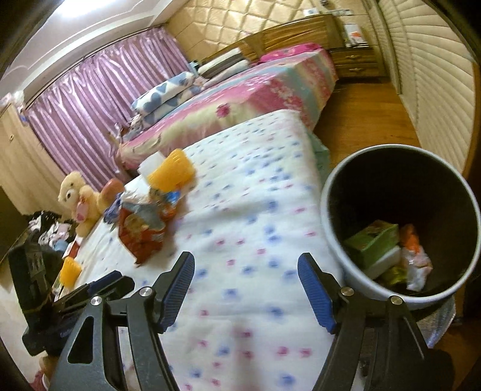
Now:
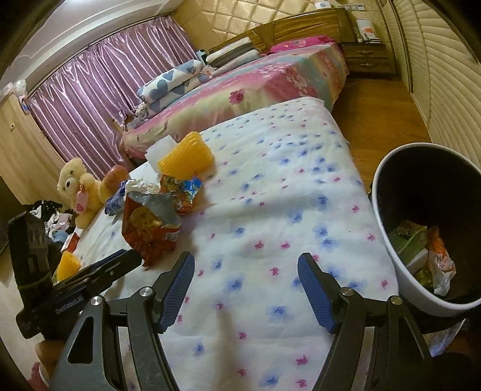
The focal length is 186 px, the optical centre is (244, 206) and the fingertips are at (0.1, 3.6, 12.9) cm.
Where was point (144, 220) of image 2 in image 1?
[135, 225]
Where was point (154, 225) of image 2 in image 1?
[143, 228]
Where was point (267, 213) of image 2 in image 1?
[230, 217]
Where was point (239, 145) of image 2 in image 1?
[216, 159]
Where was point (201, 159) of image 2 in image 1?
[182, 174]
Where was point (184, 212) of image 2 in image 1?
[168, 218]
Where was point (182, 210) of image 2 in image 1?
[166, 217]
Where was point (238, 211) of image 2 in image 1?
[208, 216]
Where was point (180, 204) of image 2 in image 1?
[165, 211]
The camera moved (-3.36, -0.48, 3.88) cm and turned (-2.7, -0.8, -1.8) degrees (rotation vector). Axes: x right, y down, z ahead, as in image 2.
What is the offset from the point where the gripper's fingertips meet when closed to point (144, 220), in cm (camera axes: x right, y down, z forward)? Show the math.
Same point in image 1: (135, 225)
Lens distortion: too large to triangulate
Depth ≈ 16.8 cm
Right of the camera ≈ -10.1 cm
Down from the camera ≈ 1.4 cm
From the fingertips = (right, down, depth) − fingertips = (-10.1, 1.4, 16.8) − (0.1, 3.6, 12.9) = (-10.2, -2.2, 3.9) cm
Between the fingers? no
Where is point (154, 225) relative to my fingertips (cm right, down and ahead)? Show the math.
Same point in image 1: (143, 228)
Lens distortion: too large to triangulate
Depth ≈ 16.5 cm
Right of the camera ≈ -8.7 cm
Down from the camera ≈ 1.8 cm
From the fingertips = (right, down, depth) − fingertips = (-8.7, 1.8, 16.5) − (0.1, 3.6, 12.9) = (-8.8, -1.8, 3.6) cm
Between the fingers? no
